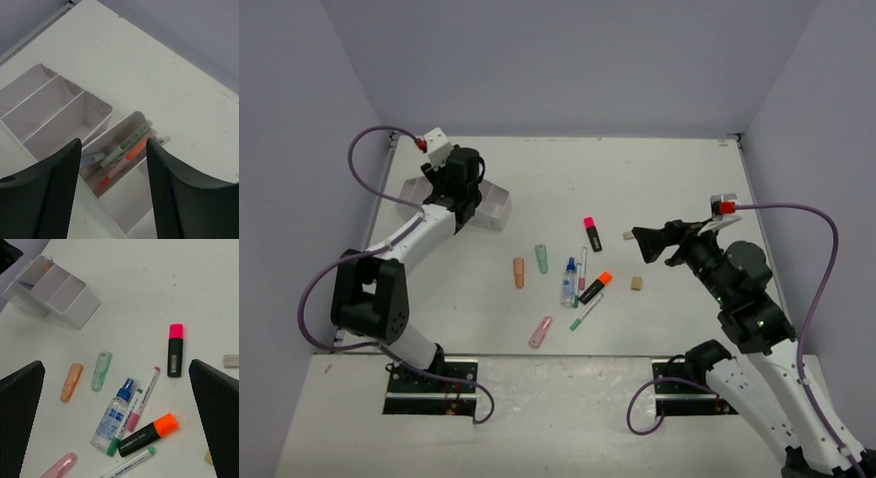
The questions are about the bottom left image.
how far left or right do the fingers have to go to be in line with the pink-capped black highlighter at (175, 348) 10.4 centimetres right
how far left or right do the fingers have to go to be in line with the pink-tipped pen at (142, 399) 4.3 centimetres right
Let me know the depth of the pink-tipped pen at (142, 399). 43.4 centimetres
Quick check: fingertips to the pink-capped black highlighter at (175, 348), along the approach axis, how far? 18.2 centimetres
